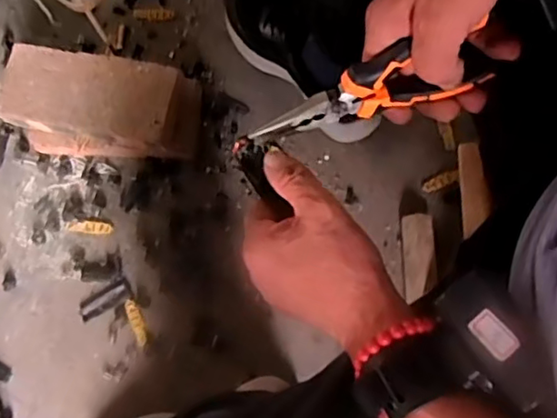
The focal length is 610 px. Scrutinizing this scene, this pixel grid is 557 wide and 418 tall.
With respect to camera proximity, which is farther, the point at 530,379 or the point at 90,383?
the point at 90,383

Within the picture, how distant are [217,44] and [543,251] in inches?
23.77

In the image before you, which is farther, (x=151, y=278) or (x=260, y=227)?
(x=151, y=278)

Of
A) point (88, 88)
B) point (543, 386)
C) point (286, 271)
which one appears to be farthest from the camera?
point (88, 88)

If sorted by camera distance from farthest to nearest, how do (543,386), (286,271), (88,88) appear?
(88,88) > (286,271) > (543,386)

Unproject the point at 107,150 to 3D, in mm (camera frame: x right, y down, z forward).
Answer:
(-223, -76, 785)

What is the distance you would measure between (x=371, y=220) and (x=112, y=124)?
0.34 m

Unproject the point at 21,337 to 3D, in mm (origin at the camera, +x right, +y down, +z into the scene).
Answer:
(-325, 162, 755)

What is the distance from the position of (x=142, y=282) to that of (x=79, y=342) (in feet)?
0.36

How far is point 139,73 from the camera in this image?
731mm

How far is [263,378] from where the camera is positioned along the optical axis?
0.73 metres

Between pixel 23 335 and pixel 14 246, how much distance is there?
0.380ft

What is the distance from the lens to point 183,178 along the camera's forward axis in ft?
2.62

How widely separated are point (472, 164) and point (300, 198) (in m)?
0.20

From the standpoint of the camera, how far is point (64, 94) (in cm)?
73.2

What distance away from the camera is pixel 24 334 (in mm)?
756

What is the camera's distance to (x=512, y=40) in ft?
1.18

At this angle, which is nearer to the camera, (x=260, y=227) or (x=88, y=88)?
(x=260, y=227)

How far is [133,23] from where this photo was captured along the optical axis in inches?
33.16

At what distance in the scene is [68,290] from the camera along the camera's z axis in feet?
2.51

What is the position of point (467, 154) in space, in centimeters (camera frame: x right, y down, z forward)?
(15.2, -4.4, 49.3)

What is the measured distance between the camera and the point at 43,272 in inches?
30.46

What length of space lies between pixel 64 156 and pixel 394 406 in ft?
2.05
